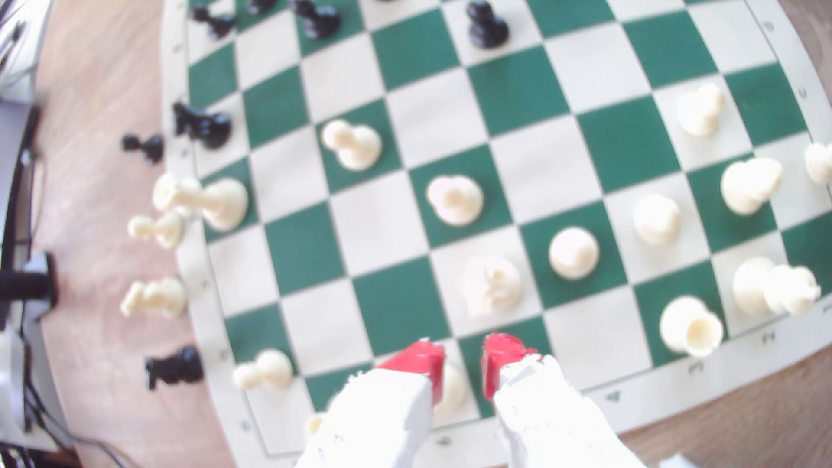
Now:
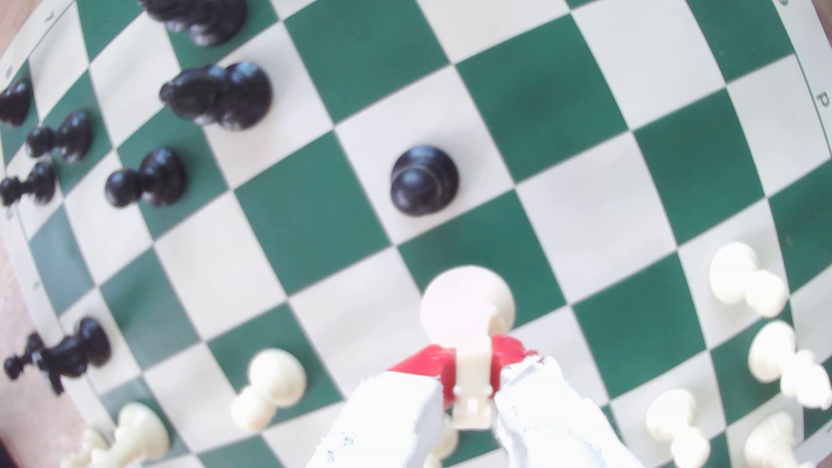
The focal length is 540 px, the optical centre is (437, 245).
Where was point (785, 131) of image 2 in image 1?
[733, 32]
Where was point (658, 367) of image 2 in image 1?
[641, 173]
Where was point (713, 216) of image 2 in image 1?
[678, 72]
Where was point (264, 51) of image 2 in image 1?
out of view
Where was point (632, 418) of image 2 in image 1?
[622, 216]
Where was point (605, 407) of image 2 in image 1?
[599, 199]
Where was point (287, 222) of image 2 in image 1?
[394, 42]
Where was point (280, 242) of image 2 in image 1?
[386, 53]
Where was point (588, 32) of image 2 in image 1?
out of view
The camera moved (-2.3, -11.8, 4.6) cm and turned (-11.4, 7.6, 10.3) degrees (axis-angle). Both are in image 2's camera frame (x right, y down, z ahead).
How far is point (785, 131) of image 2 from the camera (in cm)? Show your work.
Match in image 1: (733, 32)
Lens distortion: too large to triangulate
Estimated depth ≈ 13.1 cm
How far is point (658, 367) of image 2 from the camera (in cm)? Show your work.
Match in image 1: (641, 173)
Lens distortion: too large to triangulate
Estimated depth ≈ 15.0 cm
